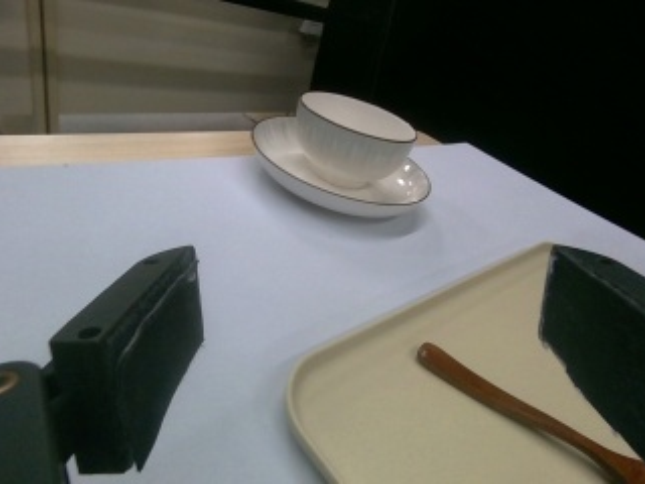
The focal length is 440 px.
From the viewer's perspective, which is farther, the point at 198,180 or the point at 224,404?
the point at 198,180

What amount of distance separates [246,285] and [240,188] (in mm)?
129

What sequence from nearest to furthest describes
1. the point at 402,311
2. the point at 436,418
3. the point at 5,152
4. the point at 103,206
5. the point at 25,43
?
the point at 436,418, the point at 402,311, the point at 103,206, the point at 5,152, the point at 25,43

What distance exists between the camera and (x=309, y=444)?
18.4cm

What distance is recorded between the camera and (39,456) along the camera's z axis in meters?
0.047

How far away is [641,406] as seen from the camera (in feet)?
0.231

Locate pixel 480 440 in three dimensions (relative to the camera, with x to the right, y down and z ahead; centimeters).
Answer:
(8.1, 10.2, 22.2)

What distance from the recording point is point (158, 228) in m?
0.298

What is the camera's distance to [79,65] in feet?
4.327

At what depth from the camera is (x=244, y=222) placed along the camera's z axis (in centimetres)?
33.4

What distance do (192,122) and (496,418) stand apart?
171.5 centimetres

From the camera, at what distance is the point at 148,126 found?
62.93 inches

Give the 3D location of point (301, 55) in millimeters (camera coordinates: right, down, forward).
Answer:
(-95, -841, 1961)

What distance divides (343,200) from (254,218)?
7.3cm

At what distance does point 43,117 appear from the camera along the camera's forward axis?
1323 millimetres

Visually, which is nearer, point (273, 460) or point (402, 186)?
point (273, 460)

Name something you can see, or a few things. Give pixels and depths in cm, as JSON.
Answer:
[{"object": "cream tray", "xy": [375, 404], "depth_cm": 22.1}, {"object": "white plate", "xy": [396, 192], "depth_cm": 43.6}, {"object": "white bowl", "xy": [353, 136], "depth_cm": 36.0}, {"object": "brown wooden spoon", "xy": [527, 408], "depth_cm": 23.8}]

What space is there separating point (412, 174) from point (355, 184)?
7.4 centimetres
